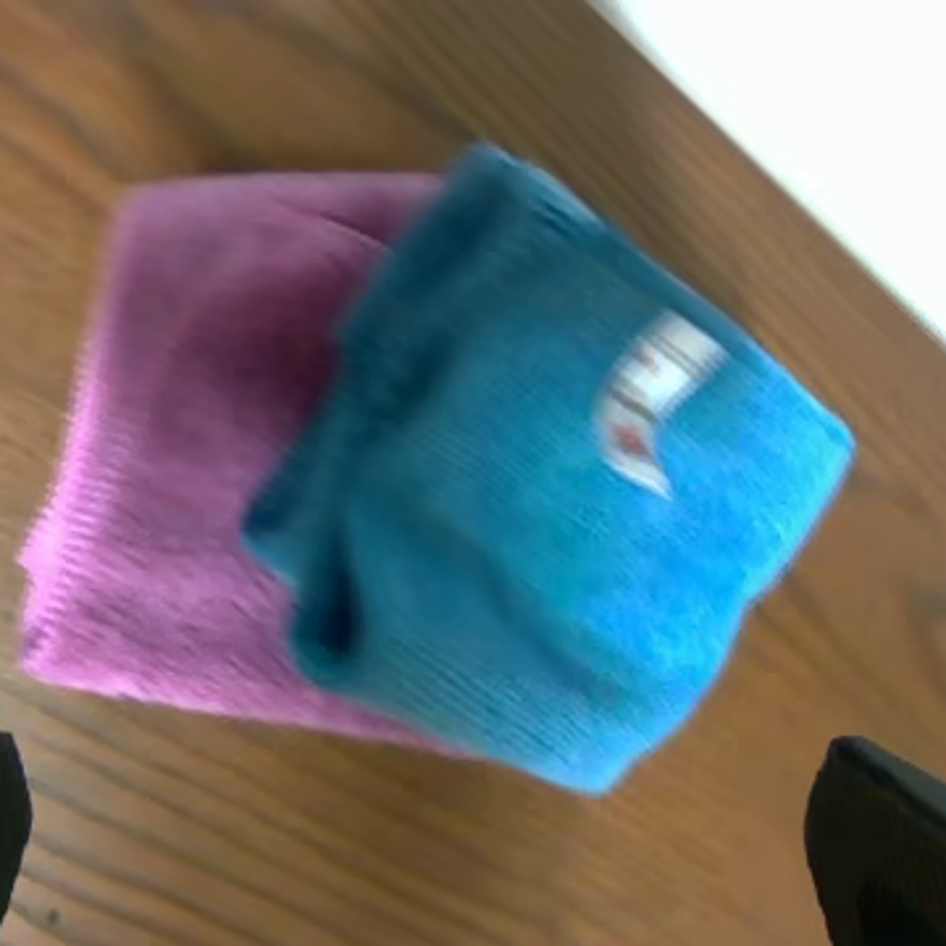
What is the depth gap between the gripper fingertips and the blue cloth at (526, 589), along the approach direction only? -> The forward distance from the fingertips along the approach axis to the blue cloth at (526, 589) is 8.2 cm.
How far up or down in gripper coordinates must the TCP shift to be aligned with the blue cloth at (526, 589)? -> The up/down move of the end effector in its own frame that lines it up with the blue cloth at (526, 589) is 3.0 cm down.
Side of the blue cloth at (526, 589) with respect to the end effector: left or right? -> Measured against the claw, the blue cloth at (526, 589) lies right.
